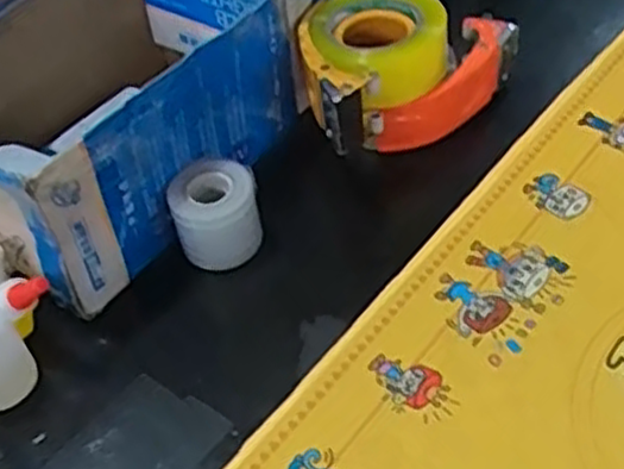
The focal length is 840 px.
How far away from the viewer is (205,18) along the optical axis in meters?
0.739

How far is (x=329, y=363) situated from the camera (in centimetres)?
60.0

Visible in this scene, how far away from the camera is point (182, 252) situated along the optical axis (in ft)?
2.270

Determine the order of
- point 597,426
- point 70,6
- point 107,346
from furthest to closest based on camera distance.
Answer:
point 70,6, point 107,346, point 597,426

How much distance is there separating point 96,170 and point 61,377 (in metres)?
0.161

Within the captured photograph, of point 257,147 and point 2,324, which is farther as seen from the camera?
point 257,147

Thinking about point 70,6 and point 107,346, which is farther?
point 70,6

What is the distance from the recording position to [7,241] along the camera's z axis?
2.053 ft

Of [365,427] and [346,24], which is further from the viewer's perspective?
[346,24]

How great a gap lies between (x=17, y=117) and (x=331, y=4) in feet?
0.938

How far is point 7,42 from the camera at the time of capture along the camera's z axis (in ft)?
2.191

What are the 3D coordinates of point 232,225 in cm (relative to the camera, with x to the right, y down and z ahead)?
(-6.2, -0.7, 64.7)

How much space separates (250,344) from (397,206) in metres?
0.201

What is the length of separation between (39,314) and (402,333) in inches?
10.93

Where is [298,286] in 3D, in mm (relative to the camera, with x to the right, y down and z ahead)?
(-11, 42, 674)

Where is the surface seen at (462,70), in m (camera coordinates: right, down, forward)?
(0.130, -0.141, 0.718)

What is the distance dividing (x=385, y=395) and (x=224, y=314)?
145mm

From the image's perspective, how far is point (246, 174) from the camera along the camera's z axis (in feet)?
2.125

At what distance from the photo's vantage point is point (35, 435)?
0.587 metres

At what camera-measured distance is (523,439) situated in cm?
54.9

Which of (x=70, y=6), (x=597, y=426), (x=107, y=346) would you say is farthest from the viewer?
(x=70, y=6)

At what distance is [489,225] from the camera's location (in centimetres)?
67.8

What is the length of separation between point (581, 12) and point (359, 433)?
64.6 cm
